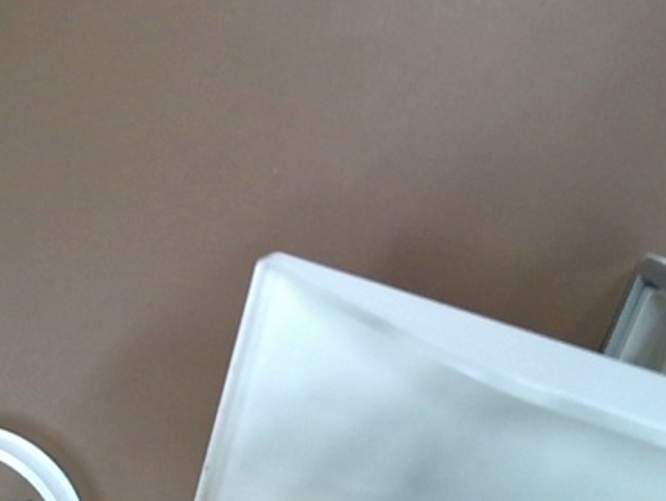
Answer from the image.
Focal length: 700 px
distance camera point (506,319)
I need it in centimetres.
44.0 cm.
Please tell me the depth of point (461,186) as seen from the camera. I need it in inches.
16.9 in.
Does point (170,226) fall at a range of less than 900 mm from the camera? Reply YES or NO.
YES.
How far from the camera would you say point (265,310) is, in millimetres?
227 mm.
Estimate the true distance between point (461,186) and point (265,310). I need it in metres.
0.232 m.
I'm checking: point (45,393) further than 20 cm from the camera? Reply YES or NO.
YES.
